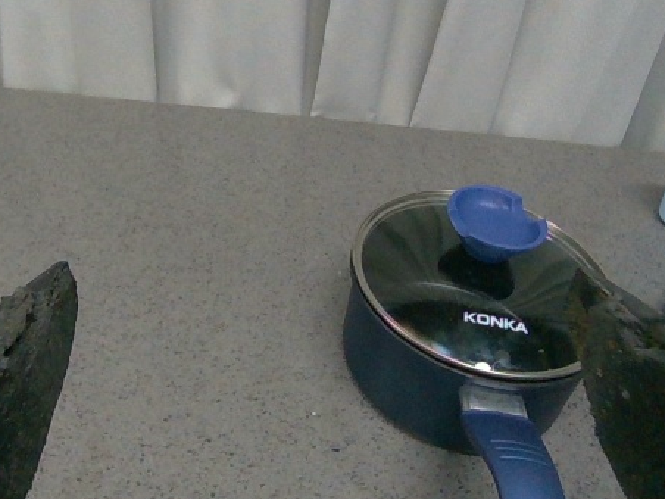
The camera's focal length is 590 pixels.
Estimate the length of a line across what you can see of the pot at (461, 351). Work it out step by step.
Actual size ≈ 16.5 cm
Opposite edges: (452, 449), (486, 186)
Size in the image = √((486 − 452)² + (449 − 186)²) = 265 px
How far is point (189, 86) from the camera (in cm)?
73.1
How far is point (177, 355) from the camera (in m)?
0.415
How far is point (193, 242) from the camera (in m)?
0.521
